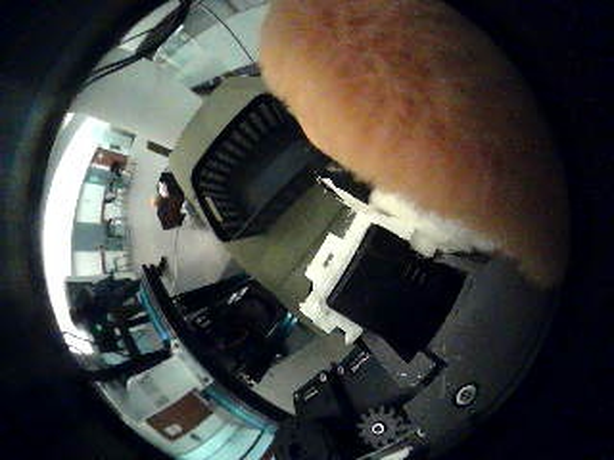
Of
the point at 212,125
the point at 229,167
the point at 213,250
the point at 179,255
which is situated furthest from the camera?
the point at 179,255

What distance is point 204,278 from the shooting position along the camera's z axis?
46.10 inches

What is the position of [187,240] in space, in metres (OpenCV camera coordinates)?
(-1.242, 0.148, 1.256)

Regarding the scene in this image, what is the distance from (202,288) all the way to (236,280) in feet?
0.481

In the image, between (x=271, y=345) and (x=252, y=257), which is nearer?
(x=271, y=345)

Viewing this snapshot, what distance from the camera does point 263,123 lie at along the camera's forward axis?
410 millimetres

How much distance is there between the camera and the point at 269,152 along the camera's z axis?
0.460 meters

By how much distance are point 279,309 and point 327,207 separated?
47.6cm

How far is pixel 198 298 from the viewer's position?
31.7cm

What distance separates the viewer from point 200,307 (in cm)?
31.7

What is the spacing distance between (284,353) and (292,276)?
46.1cm

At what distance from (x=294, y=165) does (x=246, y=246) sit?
1.028 ft

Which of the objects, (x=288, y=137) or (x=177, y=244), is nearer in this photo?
(x=288, y=137)

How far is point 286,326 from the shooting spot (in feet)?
1.417

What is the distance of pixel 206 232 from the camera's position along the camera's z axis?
1173 millimetres

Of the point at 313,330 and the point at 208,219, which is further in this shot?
the point at 313,330

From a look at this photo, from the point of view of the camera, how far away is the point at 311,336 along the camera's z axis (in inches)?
20.27

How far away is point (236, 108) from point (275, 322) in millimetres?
1031

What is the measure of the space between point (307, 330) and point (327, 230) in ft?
1.442

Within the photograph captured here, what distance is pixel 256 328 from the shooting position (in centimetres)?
58.7

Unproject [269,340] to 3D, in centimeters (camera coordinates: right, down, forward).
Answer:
(-10.6, 34.2, 35.6)

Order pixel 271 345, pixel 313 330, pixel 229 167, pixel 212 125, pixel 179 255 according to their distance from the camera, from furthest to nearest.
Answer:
pixel 179 255, pixel 212 125, pixel 229 167, pixel 313 330, pixel 271 345

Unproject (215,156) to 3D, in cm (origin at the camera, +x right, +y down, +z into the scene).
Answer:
(-29.2, -23.1, 39.8)
